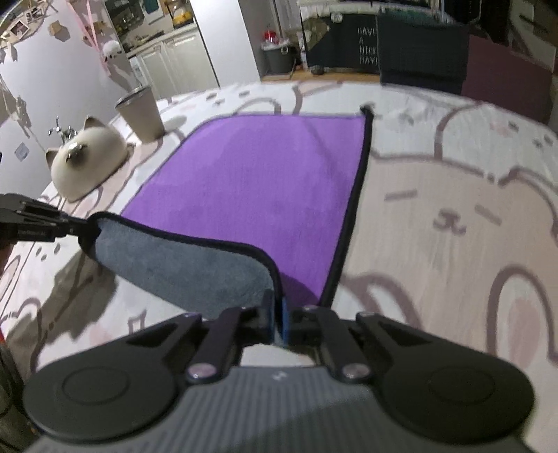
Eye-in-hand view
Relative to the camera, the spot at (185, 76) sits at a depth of 208.5cm.
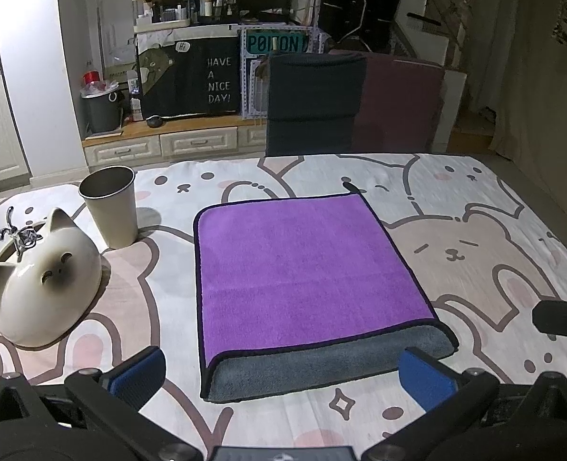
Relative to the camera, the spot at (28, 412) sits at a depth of 6.2cm.
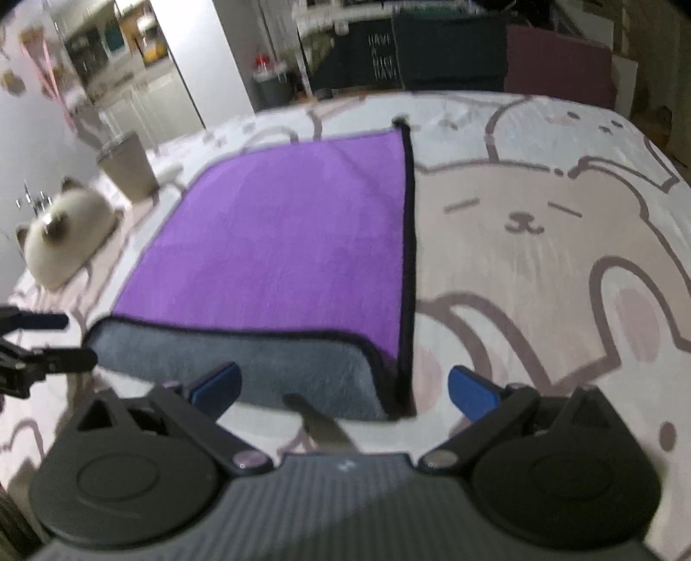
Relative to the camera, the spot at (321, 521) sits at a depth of 4.1cm.
